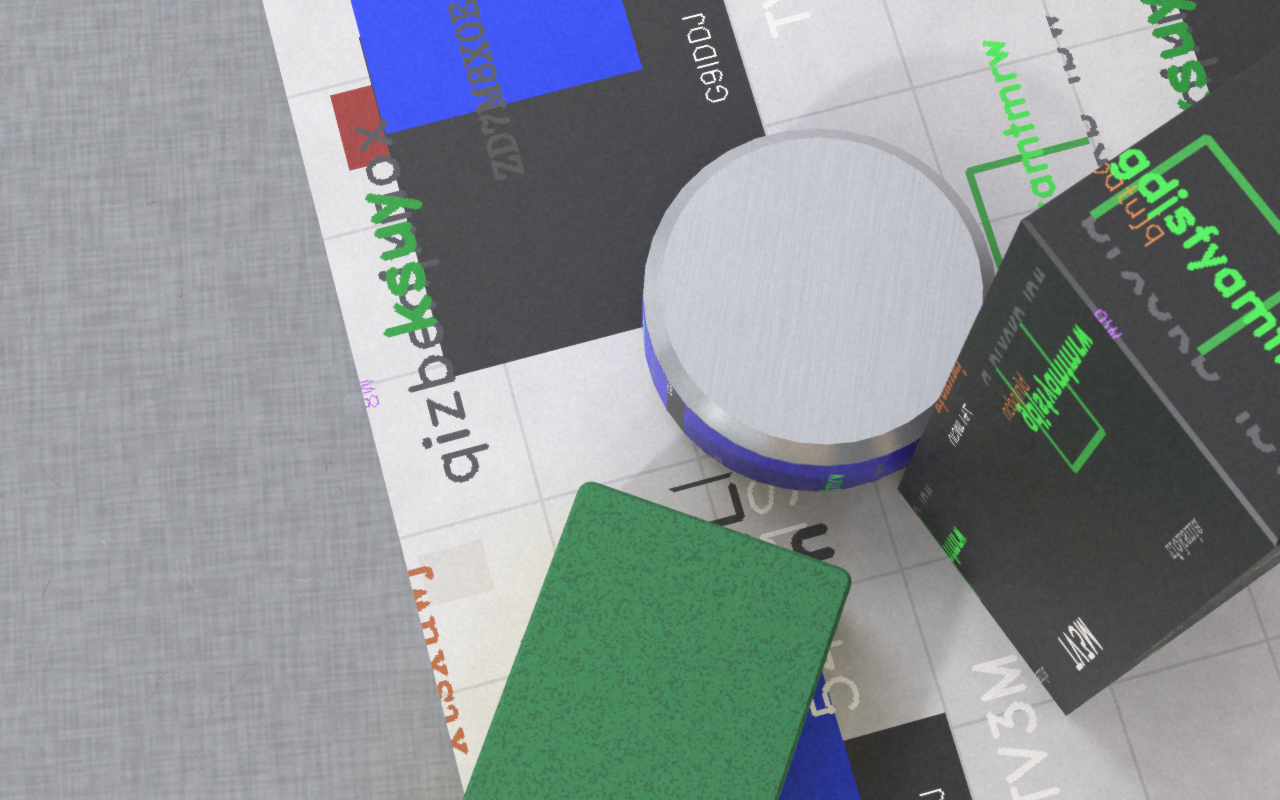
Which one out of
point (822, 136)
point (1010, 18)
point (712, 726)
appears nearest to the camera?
point (712, 726)

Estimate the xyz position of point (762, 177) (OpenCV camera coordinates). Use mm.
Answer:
(30, -54, 576)

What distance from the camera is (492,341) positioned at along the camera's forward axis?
1.973 ft

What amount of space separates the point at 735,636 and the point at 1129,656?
0.092 metres

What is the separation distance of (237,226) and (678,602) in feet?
0.519

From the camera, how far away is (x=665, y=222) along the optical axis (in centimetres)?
57.6

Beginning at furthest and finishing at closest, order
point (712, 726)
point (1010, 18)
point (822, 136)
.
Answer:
point (1010, 18)
point (822, 136)
point (712, 726)

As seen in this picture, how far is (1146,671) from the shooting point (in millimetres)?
579

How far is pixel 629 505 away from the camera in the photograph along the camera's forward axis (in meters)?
0.551

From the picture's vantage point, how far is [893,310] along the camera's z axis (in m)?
0.567

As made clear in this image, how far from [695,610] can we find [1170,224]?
17.9cm

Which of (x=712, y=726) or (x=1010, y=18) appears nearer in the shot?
(x=712, y=726)

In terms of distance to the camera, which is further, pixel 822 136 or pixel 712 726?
pixel 822 136

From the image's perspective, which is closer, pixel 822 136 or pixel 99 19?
pixel 822 136

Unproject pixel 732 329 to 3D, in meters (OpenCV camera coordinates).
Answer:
(0.022, -0.017, 0.566)

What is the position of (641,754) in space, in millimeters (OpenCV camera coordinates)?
(0, 80, 536)

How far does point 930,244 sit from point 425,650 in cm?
15.7

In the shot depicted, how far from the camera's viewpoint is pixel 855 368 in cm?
56.3

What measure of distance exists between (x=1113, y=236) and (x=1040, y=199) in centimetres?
21.3

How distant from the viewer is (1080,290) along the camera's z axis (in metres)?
0.400

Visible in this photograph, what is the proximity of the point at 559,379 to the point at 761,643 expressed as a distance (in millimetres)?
95

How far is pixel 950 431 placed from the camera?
518 millimetres

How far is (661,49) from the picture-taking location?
62.3 centimetres
